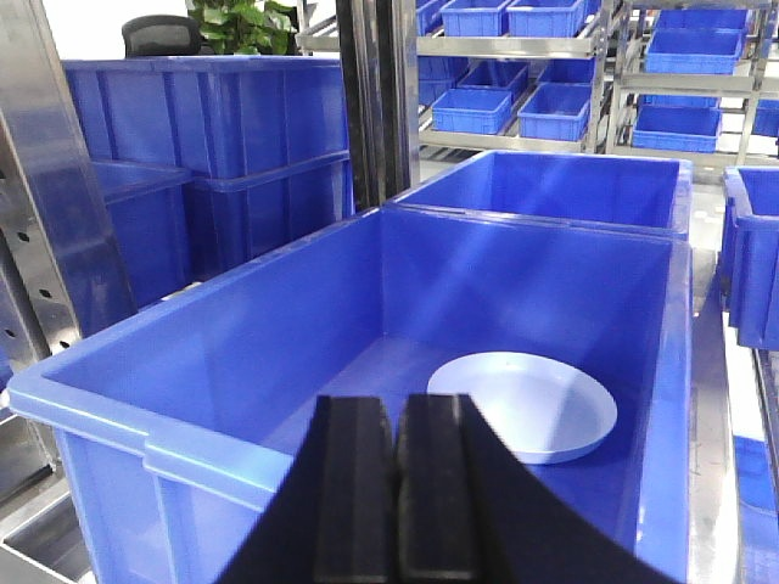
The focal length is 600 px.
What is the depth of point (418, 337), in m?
0.724
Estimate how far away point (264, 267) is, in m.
0.511
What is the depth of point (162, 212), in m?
0.787
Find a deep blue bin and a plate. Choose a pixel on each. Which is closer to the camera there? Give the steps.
Deep blue bin: pixel (214, 116), depth ≈ 77.0 cm
Plate: pixel (550, 413), depth ≈ 56.9 cm
Depths: 56.9 < 77.0
Answer: plate
